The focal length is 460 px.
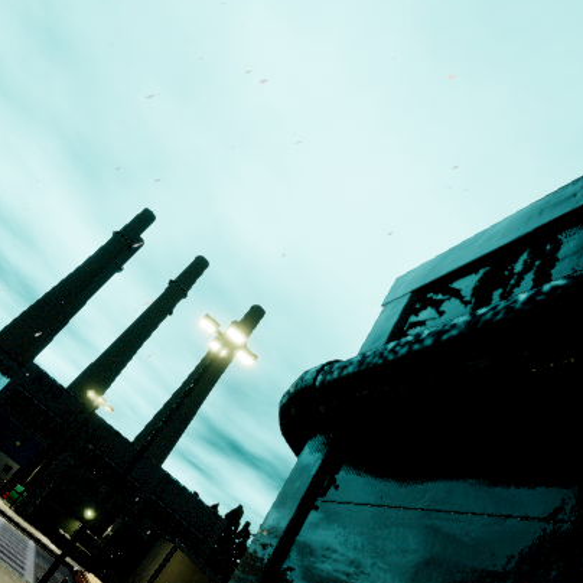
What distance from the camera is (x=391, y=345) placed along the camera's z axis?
6.58 metres

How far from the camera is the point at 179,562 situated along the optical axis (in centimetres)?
1738

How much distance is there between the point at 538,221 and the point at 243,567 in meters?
7.55

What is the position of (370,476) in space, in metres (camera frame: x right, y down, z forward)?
(1.12, 2.80, 7.07)

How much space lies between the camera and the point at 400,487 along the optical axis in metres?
6.38

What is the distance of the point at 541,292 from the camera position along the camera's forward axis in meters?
4.80

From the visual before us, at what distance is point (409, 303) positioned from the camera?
10.4 meters

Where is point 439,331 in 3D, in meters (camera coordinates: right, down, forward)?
(1.71, 0.49, 5.79)

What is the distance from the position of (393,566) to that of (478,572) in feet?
3.72

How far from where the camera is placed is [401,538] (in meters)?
5.66

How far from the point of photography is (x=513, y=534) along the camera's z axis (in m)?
4.65

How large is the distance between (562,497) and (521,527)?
46 cm

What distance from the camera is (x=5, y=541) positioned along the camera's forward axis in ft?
64.7

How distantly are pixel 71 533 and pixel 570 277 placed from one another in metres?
37.6

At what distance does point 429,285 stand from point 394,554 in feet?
19.4

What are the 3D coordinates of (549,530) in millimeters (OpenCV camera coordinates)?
(2258, 2153, 4429)

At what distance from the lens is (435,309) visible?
9466 mm

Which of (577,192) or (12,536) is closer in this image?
(577,192)

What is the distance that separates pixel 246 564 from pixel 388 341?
4967 mm
